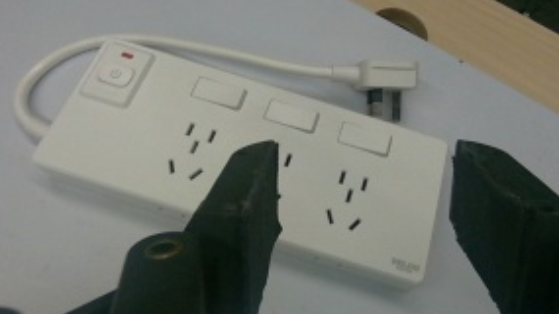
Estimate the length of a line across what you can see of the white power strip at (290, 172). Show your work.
Real size ≈ 21.0 cm
Edges: (67, 102), (434, 218)
Apparent size = √((434 − 67)² + (218 − 102)²) = 385 px
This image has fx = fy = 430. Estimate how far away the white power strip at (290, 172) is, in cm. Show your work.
Distance = focal length × real size ÷ apparent size = 430 × 21.0 ÷ 385 = 23.5 cm
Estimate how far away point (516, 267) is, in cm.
7.3
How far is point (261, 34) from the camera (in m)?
0.298
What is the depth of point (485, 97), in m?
0.297
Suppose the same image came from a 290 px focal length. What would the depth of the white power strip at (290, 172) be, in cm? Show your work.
Distance = focal length × real size ÷ apparent size = 290 × 21.0 ÷ 385 = 15.8 cm
